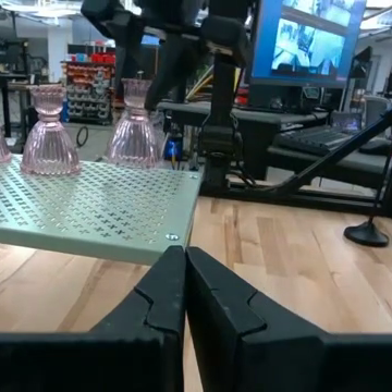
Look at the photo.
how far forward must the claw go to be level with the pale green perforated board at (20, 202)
About 177 millimetres
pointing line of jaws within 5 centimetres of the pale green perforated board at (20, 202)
No
